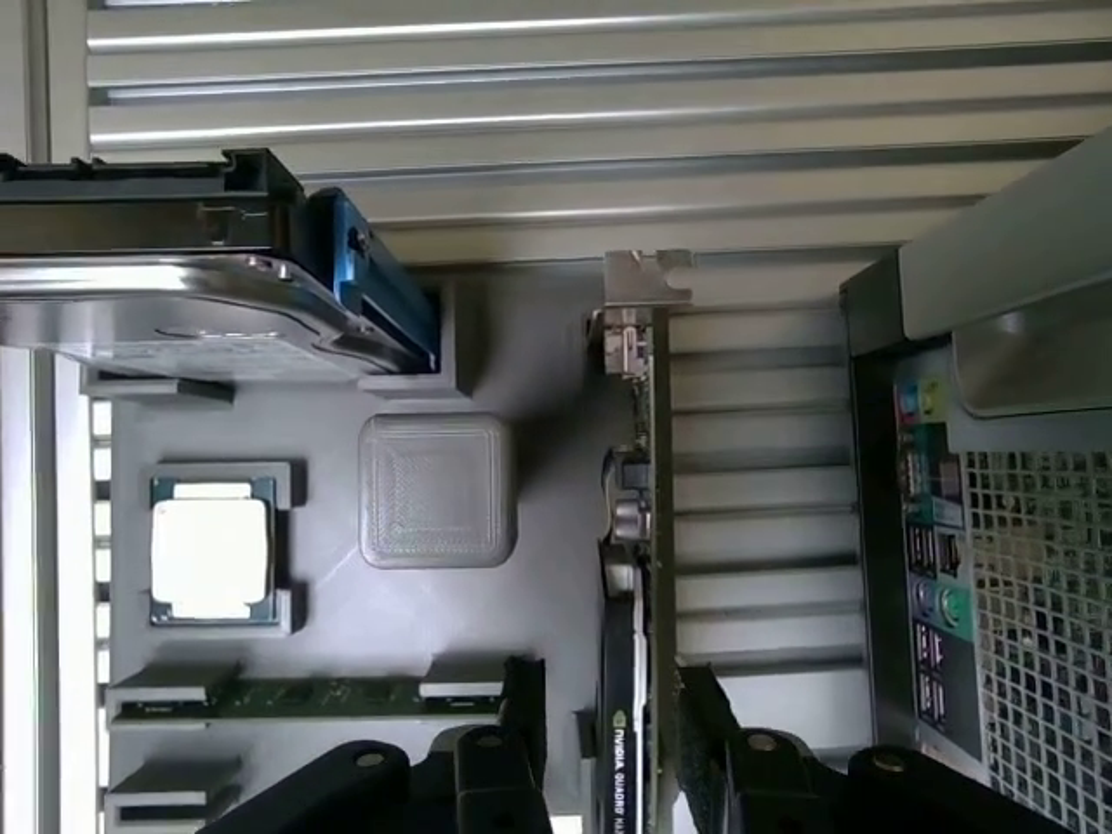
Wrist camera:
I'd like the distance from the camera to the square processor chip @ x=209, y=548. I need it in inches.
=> That's 9.8 inches.
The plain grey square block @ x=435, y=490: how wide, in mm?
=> That'd be about 28 millimetres.
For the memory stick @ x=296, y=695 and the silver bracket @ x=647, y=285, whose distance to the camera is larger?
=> the memory stick
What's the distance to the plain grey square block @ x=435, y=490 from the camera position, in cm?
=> Roughly 12.5 centimetres.
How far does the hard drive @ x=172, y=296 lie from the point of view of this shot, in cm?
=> Maybe 12.6 centimetres.
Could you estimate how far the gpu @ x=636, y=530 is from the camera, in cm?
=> 19.1 centimetres, roughly.
